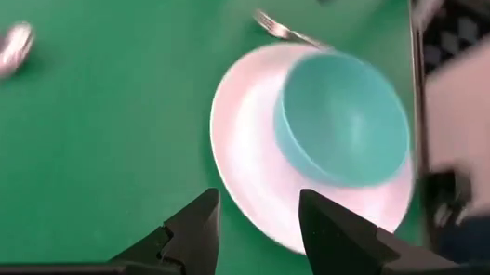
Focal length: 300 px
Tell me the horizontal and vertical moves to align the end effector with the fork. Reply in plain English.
Roughly 1.9 inches right and 2.8 inches up.
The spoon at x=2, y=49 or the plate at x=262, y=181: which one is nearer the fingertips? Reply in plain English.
The plate is nearest.
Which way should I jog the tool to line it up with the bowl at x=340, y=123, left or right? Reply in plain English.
Going by the photo, right.
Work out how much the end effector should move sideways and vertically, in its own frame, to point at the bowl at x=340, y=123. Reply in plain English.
The sideways and vertical offset from the gripper's axis to the bowl at x=340, y=123 is 5.0 inches right and 1.8 inches down.
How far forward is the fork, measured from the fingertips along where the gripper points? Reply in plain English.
14.9 inches along the approach axis.
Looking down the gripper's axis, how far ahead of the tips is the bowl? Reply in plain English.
10.9 inches ahead.
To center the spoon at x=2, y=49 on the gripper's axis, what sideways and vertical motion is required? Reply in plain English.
Move 9.8 inches left and 1.8 inches up.
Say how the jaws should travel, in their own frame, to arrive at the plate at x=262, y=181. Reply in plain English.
Go 0.9 inches right, 3.7 inches down and 8.3 inches forward.
